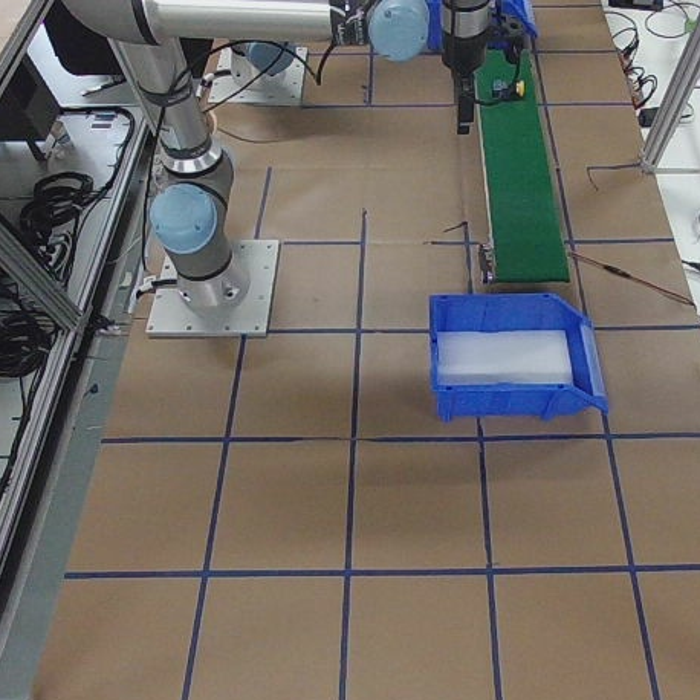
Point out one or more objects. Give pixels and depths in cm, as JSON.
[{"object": "red black conveyor wire", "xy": [616, 271], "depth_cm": 125.4}, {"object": "white foam pad", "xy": [512, 355], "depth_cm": 111.3}]
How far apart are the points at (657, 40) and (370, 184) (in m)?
1.139
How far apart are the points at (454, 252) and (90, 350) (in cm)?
153.5
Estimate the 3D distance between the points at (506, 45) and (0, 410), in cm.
187.2
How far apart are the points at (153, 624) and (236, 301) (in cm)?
62.1
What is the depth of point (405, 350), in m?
1.157
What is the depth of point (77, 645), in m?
0.893
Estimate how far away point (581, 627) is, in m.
0.901
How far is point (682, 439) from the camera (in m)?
1.055
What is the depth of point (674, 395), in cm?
109.9
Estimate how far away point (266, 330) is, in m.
1.182
